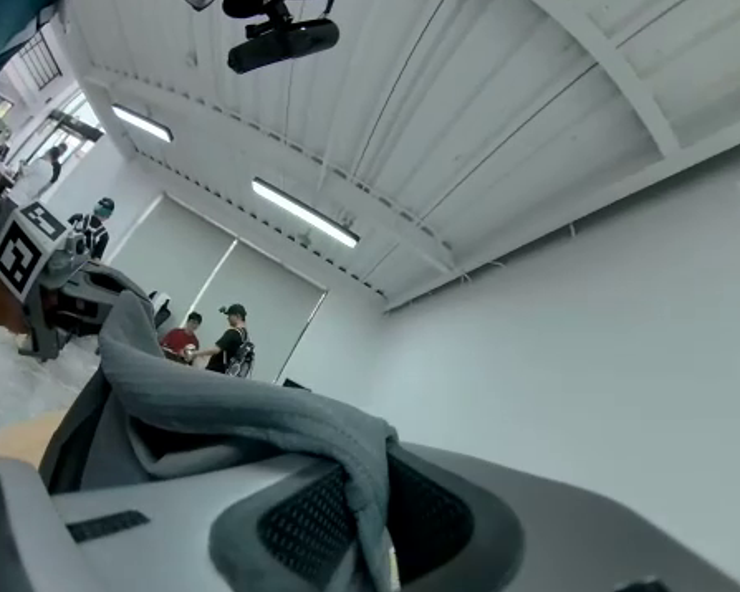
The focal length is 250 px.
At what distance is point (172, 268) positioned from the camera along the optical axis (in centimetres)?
346.0

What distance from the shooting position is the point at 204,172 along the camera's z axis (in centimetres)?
319.1

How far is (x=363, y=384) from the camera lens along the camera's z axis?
11.563 ft

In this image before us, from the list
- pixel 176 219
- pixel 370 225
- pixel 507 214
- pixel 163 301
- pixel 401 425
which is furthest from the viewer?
pixel 176 219

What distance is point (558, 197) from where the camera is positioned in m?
1.326

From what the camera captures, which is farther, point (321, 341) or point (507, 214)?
point (321, 341)

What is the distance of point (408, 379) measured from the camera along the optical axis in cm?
238.7

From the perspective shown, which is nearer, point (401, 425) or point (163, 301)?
point (401, 425)

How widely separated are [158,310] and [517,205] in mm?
4356

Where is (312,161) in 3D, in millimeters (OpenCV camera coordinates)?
(-522, -1227, 2138)

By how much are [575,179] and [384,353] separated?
2.827 m

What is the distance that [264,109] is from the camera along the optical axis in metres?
1.833

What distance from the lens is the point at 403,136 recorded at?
1.603 meters

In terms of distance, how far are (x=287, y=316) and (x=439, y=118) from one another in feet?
10.853

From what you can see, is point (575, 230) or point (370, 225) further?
point (370, 225)

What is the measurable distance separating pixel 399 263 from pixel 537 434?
7.861ft

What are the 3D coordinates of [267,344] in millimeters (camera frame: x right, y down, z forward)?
(-1581, 728, 3643)

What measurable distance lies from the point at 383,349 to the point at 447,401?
187.0 cm

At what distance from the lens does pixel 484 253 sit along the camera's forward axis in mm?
1909

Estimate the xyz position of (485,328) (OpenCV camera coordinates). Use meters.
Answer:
(0.853, 0.227, 1.727)

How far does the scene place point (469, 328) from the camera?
1.914m

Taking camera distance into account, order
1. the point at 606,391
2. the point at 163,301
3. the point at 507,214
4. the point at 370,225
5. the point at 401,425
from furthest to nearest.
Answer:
the point at 163,301, the point at 370,225, the point at 401,425, the point at 507,214, the point at 606,391

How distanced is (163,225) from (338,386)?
12.999ft
